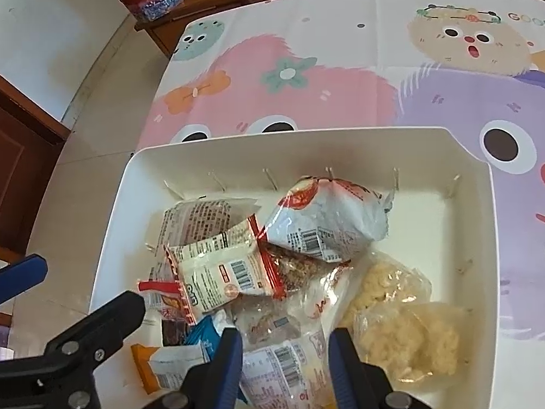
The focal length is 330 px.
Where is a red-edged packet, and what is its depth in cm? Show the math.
Position in the image: (230, 265)
Edges: (178, 284), (267, 256)
Apparent span = √((267 − 178)² + (284 − 256)²) = 93 px
Real span ≈ 7.7 cm
Distance = focal length × real span / apparent span = 330 × 7.7 / 93 = 27.3 cm
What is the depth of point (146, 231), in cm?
32.5
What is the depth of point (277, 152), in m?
0.274
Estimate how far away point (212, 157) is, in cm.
29.1
